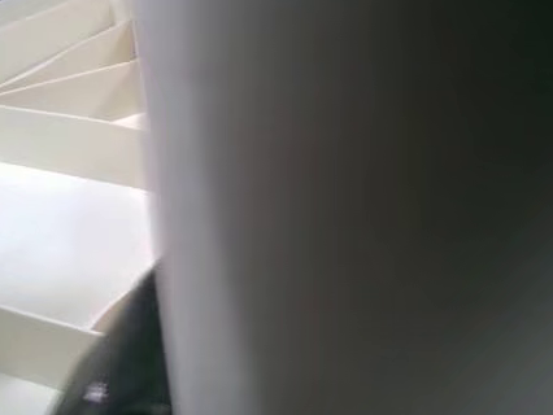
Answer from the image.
[INFO] the surface at (1, 106) depth estimate (cm): 30
[INFO] range to the surface at (282, 276) (cm): 5
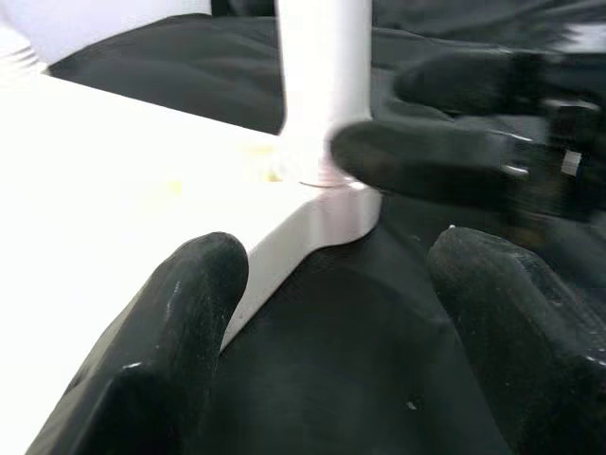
[INFO] the surface at (320, 211) depth estimate (cm): 17
[INFO] range to the surface at (316, 30) (cm): 14
